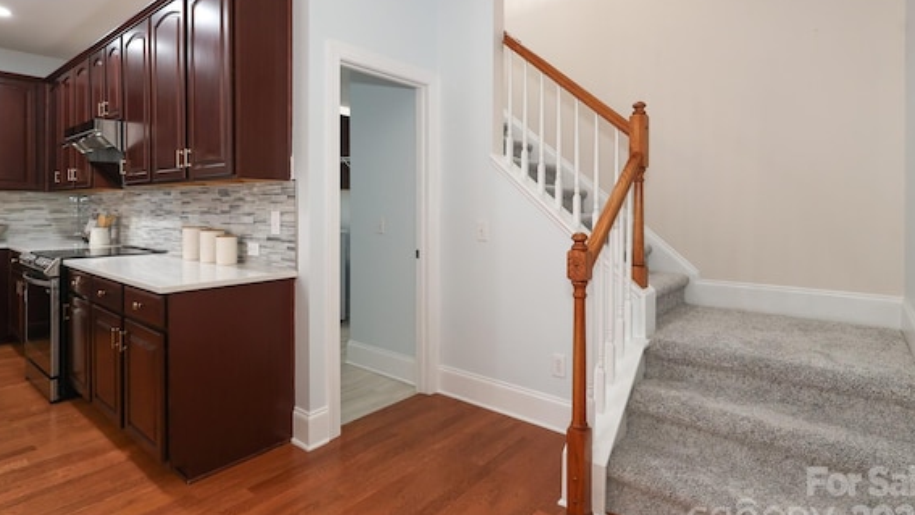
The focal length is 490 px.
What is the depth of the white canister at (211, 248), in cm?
298.4
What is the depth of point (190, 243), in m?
3.17
